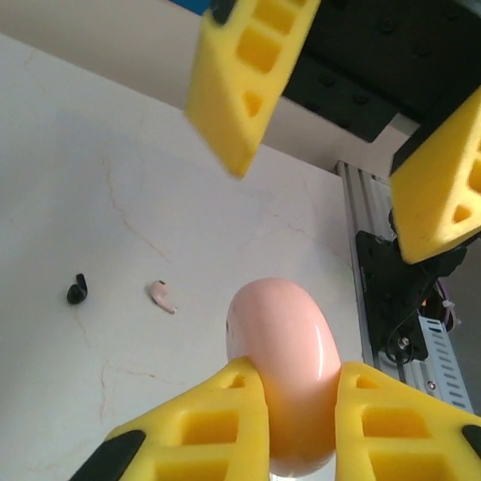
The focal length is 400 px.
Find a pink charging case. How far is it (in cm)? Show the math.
Position in the image: (282, 321)
Edge pixels: (253, 281), (326, 461)
Apparent size = √((326 - 253)² + (461 - 281)²) = 194 px
Physical size ≈ 4.4 cm
Distance from the camera = focal length · physical size / apparent size = 400 · 4.4 / 194 = 9.1 cm
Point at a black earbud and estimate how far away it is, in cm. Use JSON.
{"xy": [75, 291], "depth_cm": 31.0}
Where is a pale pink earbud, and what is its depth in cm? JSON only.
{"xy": [161, 297], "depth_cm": 34.9}
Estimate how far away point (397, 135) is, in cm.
71.7
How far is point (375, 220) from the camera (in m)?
0.633
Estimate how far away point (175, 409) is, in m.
0.071
